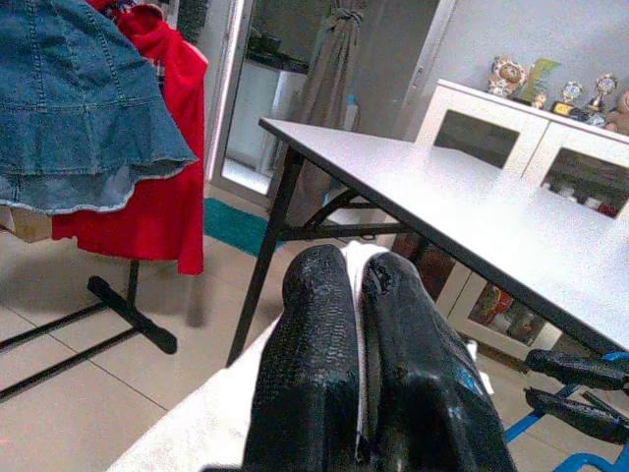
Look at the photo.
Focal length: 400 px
In the depth comparison of the surface at x=8, y=300 and the surface at x=378, y=442, the closer one is the surface at x=378, y=442.
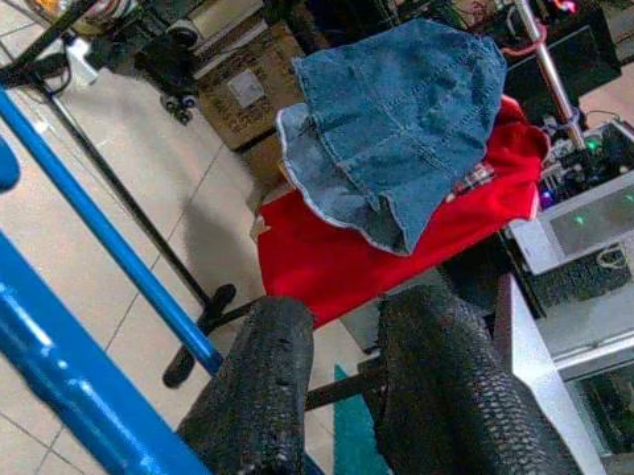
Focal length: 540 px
In the depth comparison of the surface at x=289, y=341 and the surface at x=440, y=156, the closer one is the surface at x=289, y=341.
